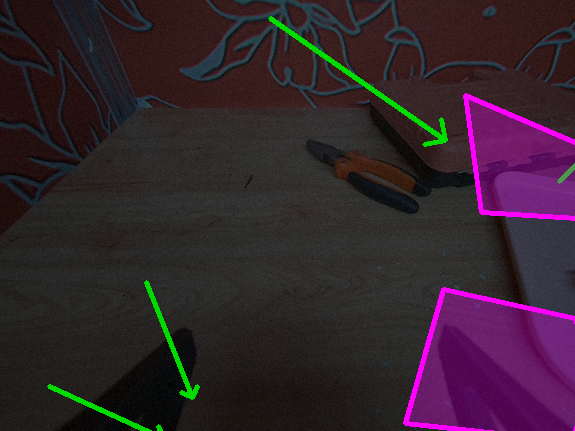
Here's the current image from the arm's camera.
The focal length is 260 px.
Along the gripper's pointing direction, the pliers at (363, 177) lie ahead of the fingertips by 20 cm.
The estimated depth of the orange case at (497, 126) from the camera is 29 cm.
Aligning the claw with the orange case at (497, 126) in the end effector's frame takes 21 cm right and 2 cm up.
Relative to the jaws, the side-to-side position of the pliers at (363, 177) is 6 cm right.
